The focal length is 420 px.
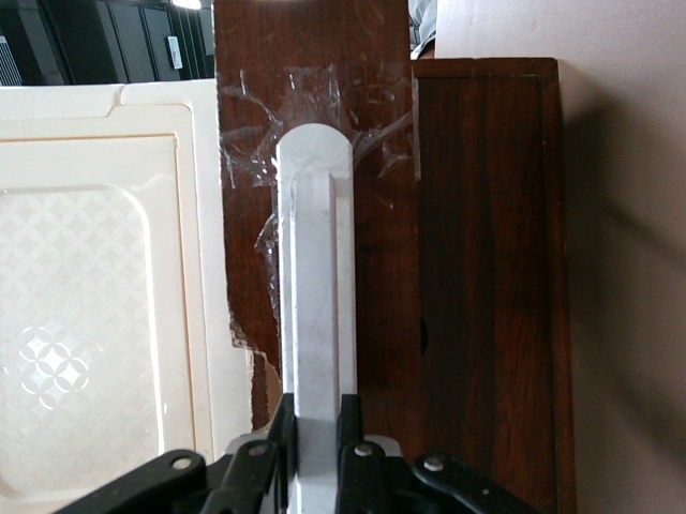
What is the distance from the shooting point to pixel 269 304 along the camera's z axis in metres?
0.173

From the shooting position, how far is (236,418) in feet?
0.908

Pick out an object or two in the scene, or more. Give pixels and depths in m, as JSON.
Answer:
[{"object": "cream cabinet panel", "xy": [98, 322], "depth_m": 0.274}, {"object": "white handle", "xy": [316, 278], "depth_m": 0.138}]

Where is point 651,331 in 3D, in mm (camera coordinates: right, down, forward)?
(150, 34, 203)

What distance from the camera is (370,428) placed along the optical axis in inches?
6.98

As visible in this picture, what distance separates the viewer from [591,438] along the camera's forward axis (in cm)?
25.8

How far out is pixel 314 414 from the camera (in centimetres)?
13.8

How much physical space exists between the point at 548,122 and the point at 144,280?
0.283 metres

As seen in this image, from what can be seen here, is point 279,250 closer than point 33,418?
Yes

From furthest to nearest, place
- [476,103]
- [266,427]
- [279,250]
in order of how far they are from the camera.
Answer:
1. [476,103]
2. [279,250]
3. [266,427]

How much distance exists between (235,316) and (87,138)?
185mm

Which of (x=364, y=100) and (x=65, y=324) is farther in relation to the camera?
(x=65, y=324)

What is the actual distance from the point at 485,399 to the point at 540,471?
0.062 meters

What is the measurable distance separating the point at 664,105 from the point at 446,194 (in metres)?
0.116

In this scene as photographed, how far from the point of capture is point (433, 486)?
99 millimetres

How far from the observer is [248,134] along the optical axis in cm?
16.6

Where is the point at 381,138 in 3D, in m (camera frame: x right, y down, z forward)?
(0.014, -0.050, 0.166)

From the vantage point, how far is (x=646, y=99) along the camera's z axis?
0.196m
